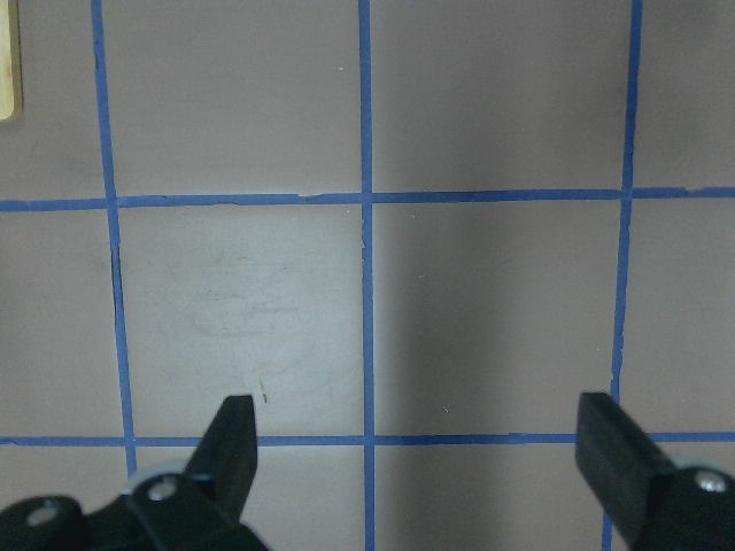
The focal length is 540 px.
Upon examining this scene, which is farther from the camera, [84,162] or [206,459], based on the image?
[84,162]

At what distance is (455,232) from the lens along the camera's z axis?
502mm

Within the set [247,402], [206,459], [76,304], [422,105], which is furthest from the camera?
[76,304]

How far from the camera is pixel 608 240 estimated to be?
0.500 m

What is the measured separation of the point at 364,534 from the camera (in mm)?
551

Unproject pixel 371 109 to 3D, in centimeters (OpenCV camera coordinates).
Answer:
(-0.5, -14.9, 48.7)

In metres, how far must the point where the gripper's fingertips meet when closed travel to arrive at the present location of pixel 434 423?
0.390

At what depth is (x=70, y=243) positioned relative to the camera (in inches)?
20.13

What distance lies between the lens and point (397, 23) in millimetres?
475

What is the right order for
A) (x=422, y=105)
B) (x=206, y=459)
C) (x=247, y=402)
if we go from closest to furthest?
1. (x=206, y=459)
2. (x=247, y=402)
3. (x=422, y=105)

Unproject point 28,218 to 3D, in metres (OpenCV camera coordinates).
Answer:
(-0.332, -0.052, 0.508)

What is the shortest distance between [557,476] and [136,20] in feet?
1.932

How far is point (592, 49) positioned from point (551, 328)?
10.06 inches

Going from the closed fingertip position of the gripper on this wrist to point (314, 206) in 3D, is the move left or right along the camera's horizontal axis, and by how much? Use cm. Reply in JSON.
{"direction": "left", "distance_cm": 7.0}

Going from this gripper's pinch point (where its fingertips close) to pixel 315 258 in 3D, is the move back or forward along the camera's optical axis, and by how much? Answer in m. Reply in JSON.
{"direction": "forward", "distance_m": 0.350}

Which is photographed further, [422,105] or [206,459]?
[422,105]

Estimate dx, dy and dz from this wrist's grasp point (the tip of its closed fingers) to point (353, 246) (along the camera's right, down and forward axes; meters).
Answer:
(-0.034, -0.064, 0.347)

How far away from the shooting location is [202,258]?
1.678 ft

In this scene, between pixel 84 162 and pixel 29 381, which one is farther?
pixel 29 381

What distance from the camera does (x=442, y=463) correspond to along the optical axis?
53.7 cm

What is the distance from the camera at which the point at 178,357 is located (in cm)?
52.6

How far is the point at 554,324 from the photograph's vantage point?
514 mm

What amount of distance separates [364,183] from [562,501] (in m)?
0.374

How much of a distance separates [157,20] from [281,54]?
11.5 centimetres

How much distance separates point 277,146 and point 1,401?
378 mm

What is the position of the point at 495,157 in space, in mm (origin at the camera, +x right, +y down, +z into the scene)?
(108, -106, 491)

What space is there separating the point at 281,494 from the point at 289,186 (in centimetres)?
30.9
